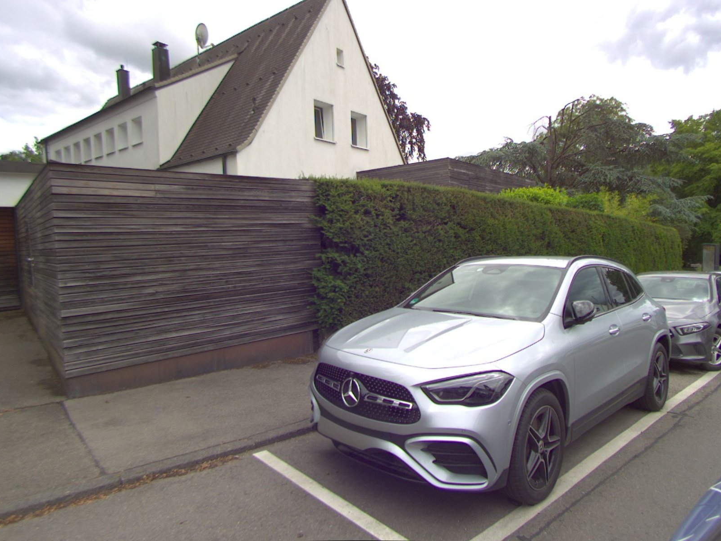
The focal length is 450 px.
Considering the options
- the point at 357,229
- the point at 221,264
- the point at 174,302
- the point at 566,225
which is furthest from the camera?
the point at 566,225

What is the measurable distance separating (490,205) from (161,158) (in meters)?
12.2

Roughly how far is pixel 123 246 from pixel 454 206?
530cm

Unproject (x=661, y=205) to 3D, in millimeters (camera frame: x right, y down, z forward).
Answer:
(13703, -2854, 20158)

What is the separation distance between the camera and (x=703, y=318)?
20.9 ft

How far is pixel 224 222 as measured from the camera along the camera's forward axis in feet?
18.1

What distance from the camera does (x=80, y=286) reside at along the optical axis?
4.56m

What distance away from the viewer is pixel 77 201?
4.52 metres

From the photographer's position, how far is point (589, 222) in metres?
11.4

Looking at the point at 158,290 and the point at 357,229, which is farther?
the point at 357,229

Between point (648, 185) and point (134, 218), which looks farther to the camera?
point (648, 185)

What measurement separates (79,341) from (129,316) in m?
0.51

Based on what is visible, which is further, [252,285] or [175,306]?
[252,285]

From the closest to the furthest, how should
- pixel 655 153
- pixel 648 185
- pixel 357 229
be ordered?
pixel 357 229
pixel 648 185
pixel 655 153

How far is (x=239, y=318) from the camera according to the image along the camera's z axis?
5693mm

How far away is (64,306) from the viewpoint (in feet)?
14.7

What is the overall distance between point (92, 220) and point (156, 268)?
0.79 meters

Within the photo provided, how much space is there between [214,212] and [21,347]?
10.8 feet

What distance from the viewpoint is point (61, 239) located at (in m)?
4.44

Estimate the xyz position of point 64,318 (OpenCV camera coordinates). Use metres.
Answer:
(-2.94, 0.46, 4.49)

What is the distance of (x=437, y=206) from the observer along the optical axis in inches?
294

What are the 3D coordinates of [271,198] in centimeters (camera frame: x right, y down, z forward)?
(-119, -93, 598)

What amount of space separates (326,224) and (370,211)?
2.31 ft
